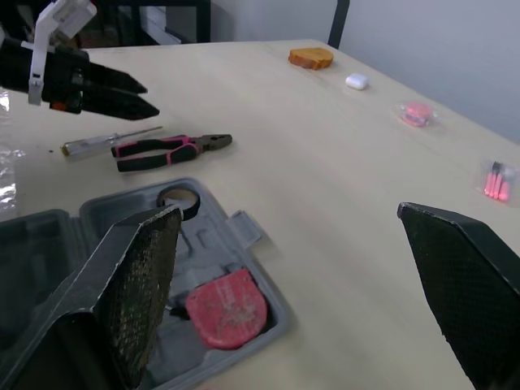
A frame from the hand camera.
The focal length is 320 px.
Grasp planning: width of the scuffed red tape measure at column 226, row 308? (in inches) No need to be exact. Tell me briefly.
Around 2 inches, I'd say.

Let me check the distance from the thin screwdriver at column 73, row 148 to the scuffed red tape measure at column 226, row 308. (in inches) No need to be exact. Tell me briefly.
Close to 11 inches.

